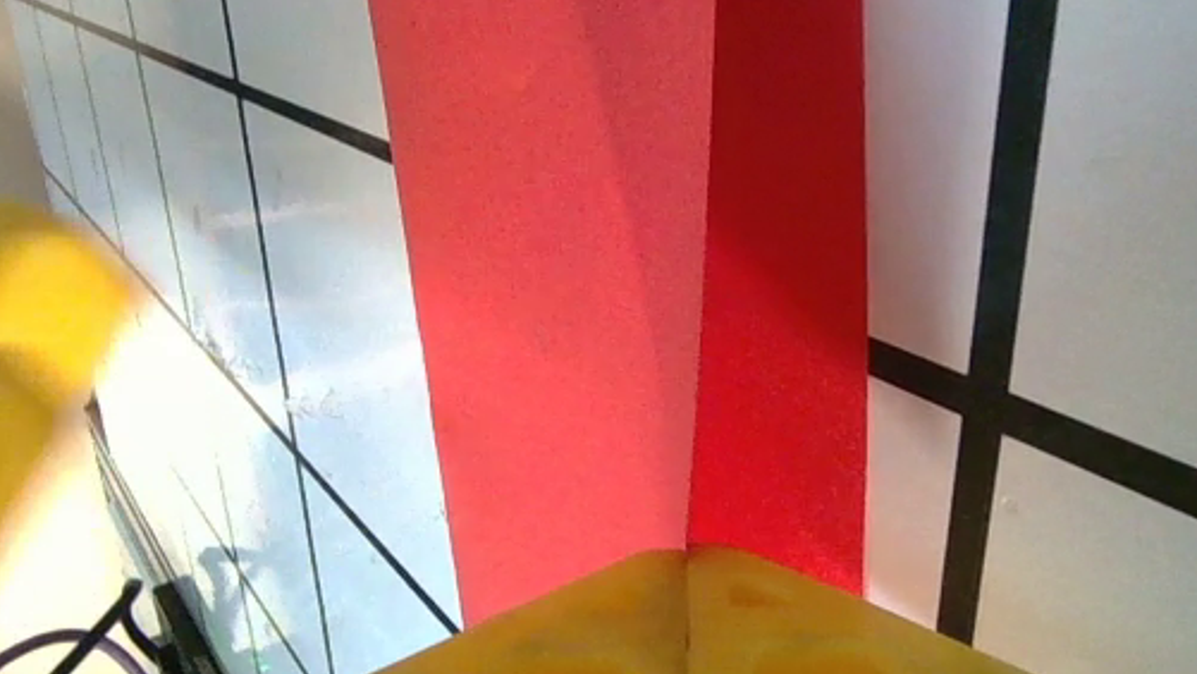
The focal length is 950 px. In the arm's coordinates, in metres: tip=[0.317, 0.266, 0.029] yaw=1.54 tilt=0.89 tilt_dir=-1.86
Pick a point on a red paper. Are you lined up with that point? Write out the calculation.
Red paper: at (593, 99)
Spot straight below the gripper: (802, 537)
Offset right in the picture ≈ -0.030 m
Offset up in the picture ≈ 0.046 m
Picture right, in the arm's axes = (cos(yaw), sin(yaw)) = (cos(1.54), sin(1.54)) = (0.031, 1.000)
Picture up, in the arm's axes = (-sin(yaw), cos(yaw)) = (-1.000, 0.031)
Move = offset right · picture right + offset up · picture up = -0.030 · (0.031, 1.000) + 0.046 · (-1.000, 0.031) = (-0.047, -0.029) m
Target = tip + move = (0.317, 0.266) + (-0.047, -0.029) = (0.270, 0.237) m
Distance to move = √((-0.047)² + (-0.029)²) = 0.055 m
Lined up (within 0.02 m)? 0.055 ≥ 0.02, so no
